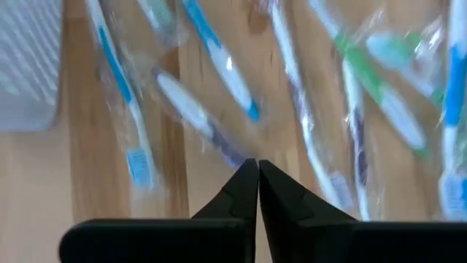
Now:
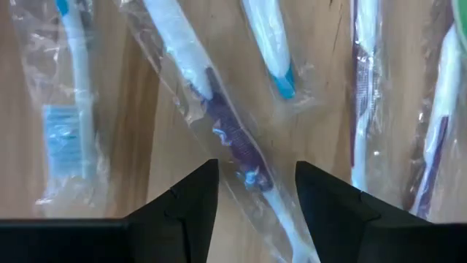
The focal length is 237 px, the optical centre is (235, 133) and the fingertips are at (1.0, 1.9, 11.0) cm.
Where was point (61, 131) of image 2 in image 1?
[138, 164]
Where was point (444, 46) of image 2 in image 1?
[343, 68]
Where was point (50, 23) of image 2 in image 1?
[122, 107]
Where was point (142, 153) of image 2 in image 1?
[180, 169]
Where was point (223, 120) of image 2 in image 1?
[222, 146]
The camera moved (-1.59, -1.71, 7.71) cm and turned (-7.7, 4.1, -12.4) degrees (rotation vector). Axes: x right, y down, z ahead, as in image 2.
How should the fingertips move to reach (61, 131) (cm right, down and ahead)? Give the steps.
In image 1: (138, 164)
Lens distortion: small
With the camera's turn undone = (138, 164) rotated by (7.7, -4.1, 12.4) degrees = (117, 109)
Shift in x = 117 − 61 = 56 px
Pixels from centre = 117 − 235 = -118 px
Depth = (focal length × move right − pixels from centre × move ahead) / shift = (237 × (-1.59) − (-118) × 7.71) / 56 = (-376.83 − (-909.78)) / 56 = 532.95 / 56 = 9.5 cm
Right of the camera = (x − centre x) × depth / focal length = (61 − 235) × 9.5 / 237 = -7.0 cm
Down from the camera = (y − centre y) × depth / focal length = (131 − 133) × 9.5 / 237 = -0.1 cm
Offset = (right, down, depth) − fingertips = (-7.0, -0.1, 9.5) − (1.0, 1.9, 11.0) = (-8.0, -2.0, -1.5) cm
Would closing now pinch that exact spot? no
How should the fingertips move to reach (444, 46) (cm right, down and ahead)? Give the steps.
In image 1: (343, 68)
Lens distortion: small
With the camera's turn undone = (343, 68) rotated by (7.7, -4.1, 12.4) degrees = (342, 59)
Shift in x = 342 − 444 = -102 px
Pixels from centre = 342 − 235 = 107 px
Depth = (focal length × move right − pixels from centre × move ahead) / shift = (237 × (-1.59) − 107 × 7.71) / (-102) = (-376.83 − 824.97) / (-102) = -1201.8 / (-102) = 11.8 cm
Right of the camera ≈ 10.6 cm
Down from the camera ≈ -4.4 cm
Offset = (right, down, depth) − fingertips = (10.6, -4.4, 11.8) − (1.0, 1.9, 11.0) = (9.6, -6.3, 0.8) cm
Would closing now pinch that exact spot? no
